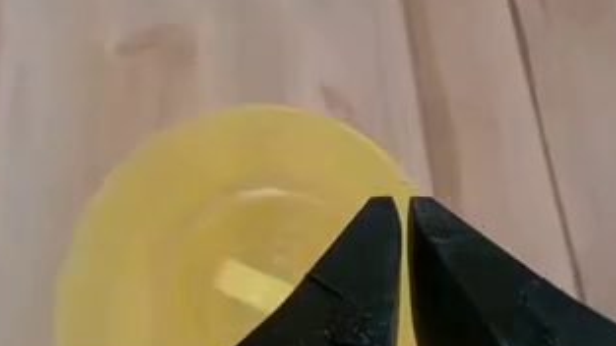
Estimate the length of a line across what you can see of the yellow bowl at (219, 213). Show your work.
Real span ~ 11.4 cm
Edge pixels: (60, 340), (348, 128)
Span in pixels = sqrt((348 - 60)**2 + (340 - 128)**2) = 358 px
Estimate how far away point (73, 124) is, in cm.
26.2
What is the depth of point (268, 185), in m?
0.239
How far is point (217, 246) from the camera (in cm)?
23.7
